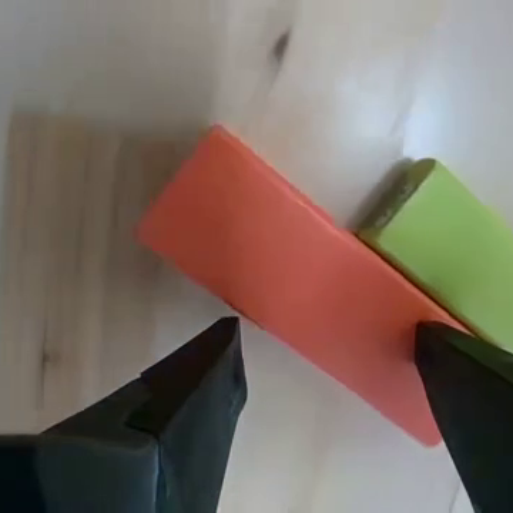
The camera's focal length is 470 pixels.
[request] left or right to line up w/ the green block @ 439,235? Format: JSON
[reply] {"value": "right"}
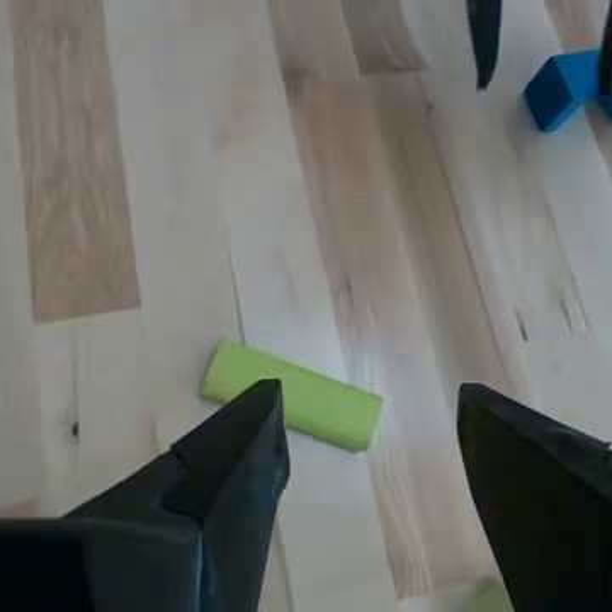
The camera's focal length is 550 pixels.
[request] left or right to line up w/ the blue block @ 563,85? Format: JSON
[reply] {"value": "right"}
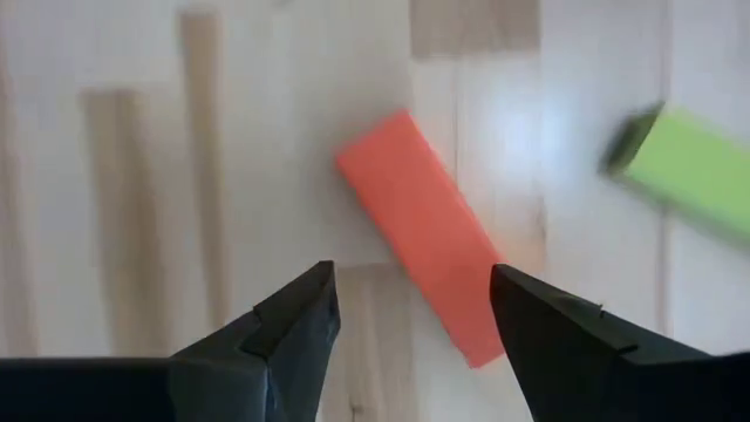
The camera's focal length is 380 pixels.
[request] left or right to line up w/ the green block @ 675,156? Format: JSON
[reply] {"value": "right"}
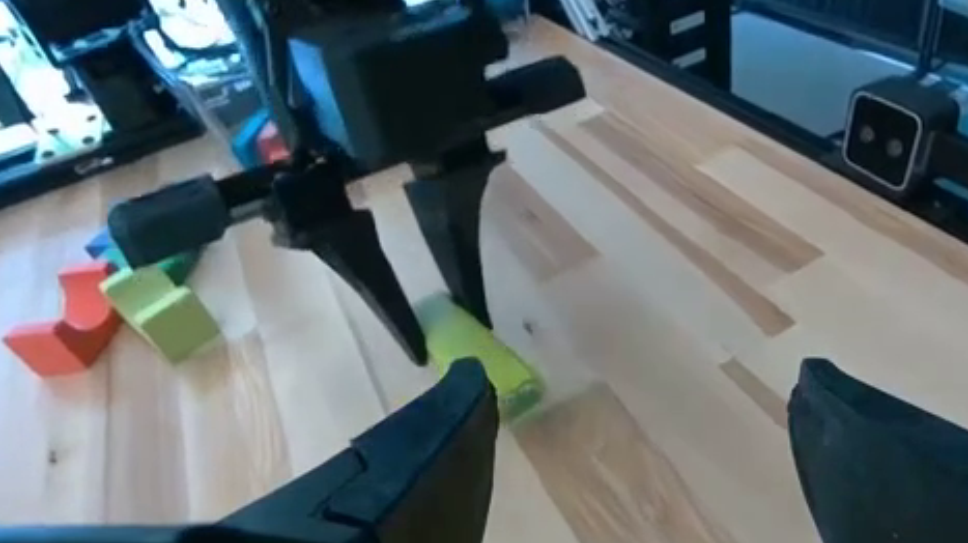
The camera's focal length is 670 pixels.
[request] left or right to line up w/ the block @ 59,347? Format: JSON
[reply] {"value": "left"}
